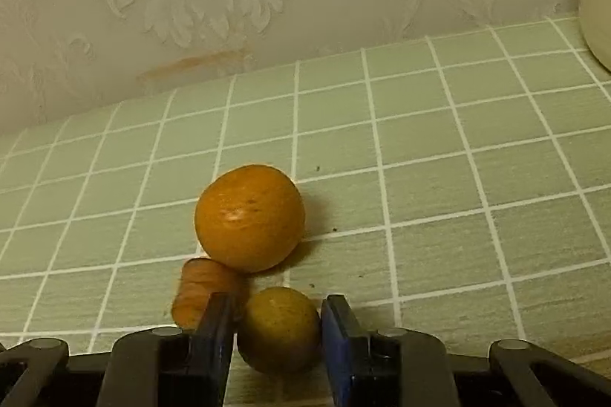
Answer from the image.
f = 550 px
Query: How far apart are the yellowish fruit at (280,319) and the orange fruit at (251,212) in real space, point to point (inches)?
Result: 2.1 inches
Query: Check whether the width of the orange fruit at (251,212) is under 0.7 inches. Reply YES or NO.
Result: NO
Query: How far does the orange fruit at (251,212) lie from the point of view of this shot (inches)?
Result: 7.1 inches
